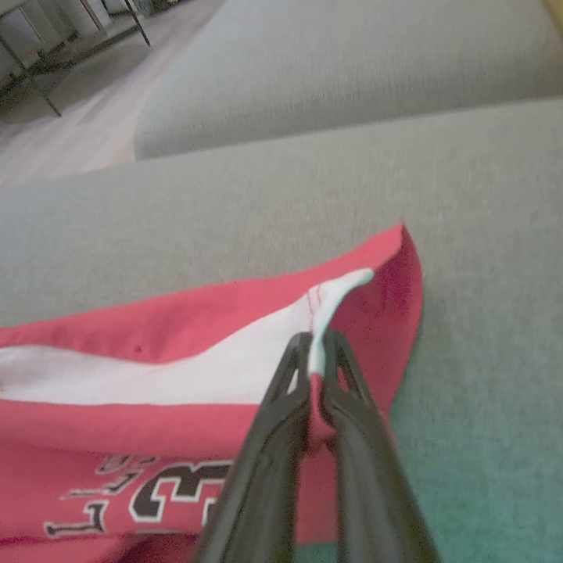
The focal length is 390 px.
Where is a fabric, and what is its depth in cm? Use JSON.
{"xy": [293, 67], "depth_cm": 45.1}
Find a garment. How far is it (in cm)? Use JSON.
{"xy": [33, 440], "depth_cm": 13.2}
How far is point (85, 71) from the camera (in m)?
2.148
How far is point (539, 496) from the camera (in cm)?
11.8
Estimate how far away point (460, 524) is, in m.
0.120
